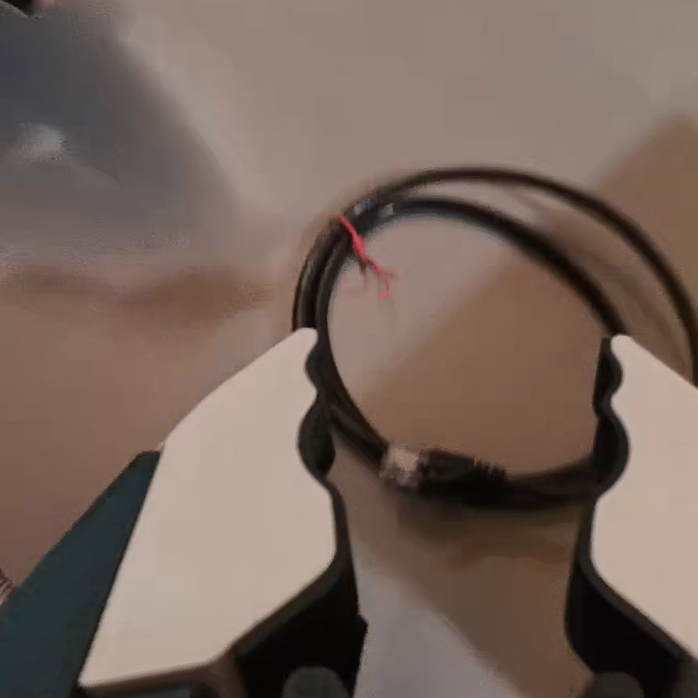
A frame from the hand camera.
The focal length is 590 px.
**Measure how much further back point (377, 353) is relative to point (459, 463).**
Point (377, 353) sits 3.4 cm further back.

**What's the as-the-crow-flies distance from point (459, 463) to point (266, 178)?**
They're about 14.2 cm apart.

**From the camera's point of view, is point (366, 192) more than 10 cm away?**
Yes

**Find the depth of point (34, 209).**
Roughly 24.7 cm from the viewpoint.

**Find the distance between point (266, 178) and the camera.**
Depth: 25.4 cm.

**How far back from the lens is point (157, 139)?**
26.1 cm or so.

